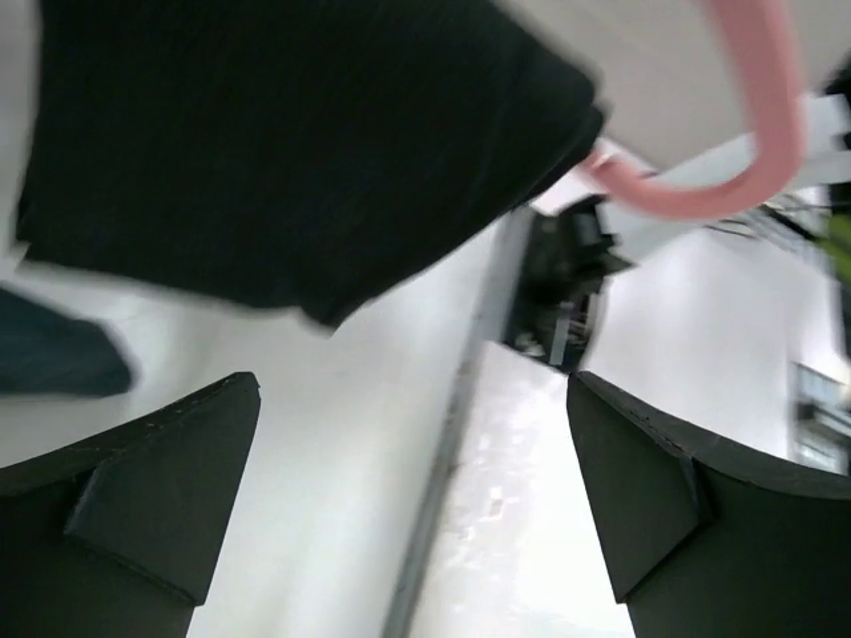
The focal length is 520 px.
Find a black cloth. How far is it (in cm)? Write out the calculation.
Location: (258, 153)
Edge pixels: (29, 163), (576, 163)
Size in pixels = 576 - 29 = 547 px
Real size ~ 20.0 cm
Depth = focal length * real size / size in pixels = 520 * 20.0 / 547 = 19.0 cm
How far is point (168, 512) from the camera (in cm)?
10.1
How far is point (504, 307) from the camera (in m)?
0.610
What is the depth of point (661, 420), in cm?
10.2
